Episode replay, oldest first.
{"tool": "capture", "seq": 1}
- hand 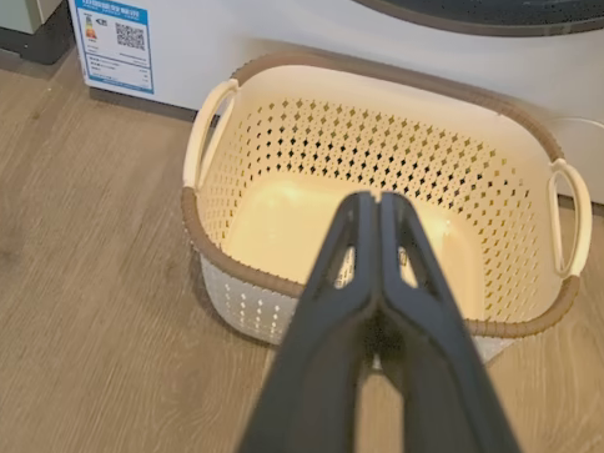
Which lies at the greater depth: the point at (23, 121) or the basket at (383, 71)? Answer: the point at (23, 121)
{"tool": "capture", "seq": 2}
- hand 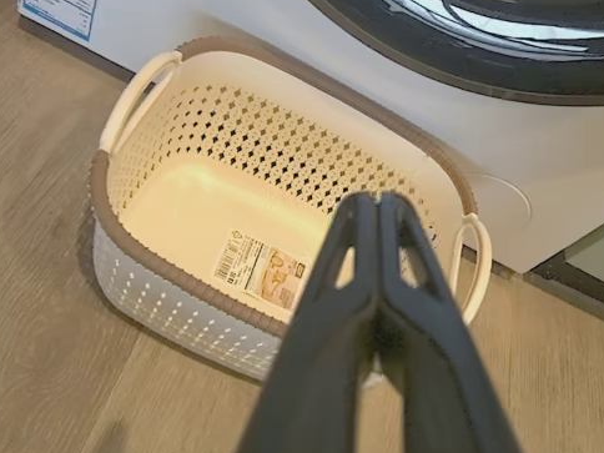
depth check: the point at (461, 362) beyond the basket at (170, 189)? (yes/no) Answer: no
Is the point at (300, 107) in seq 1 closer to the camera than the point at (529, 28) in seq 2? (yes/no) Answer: no
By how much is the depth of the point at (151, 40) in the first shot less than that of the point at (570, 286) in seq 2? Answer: 15.9 cm
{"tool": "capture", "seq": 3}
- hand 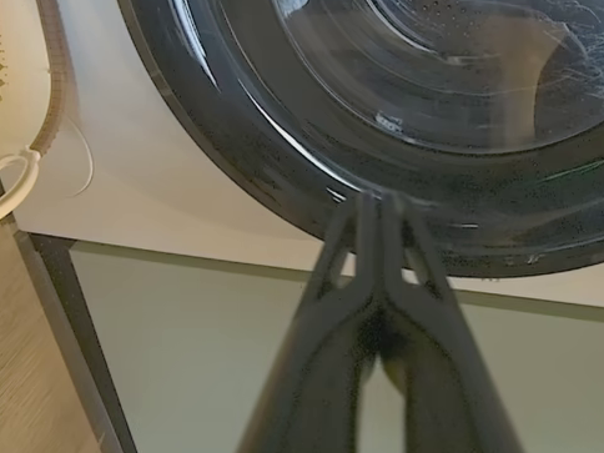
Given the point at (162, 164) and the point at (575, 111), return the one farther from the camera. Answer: the point at (162, 164)
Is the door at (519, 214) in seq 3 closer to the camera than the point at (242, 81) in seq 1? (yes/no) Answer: yes
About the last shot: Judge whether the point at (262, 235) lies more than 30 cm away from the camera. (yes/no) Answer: yes
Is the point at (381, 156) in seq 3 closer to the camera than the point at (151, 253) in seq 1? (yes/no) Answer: yes
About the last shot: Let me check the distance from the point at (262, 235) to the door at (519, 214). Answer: 23.1 cm
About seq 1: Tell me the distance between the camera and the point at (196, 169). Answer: 43.3 cm
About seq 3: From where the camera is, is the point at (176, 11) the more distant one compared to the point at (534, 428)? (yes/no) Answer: no
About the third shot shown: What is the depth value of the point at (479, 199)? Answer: 44.4 cm
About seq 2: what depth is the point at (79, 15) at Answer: 57.4 cm
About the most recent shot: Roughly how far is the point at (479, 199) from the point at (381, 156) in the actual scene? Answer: 8.0 cm
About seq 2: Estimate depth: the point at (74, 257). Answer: 53.7 cm
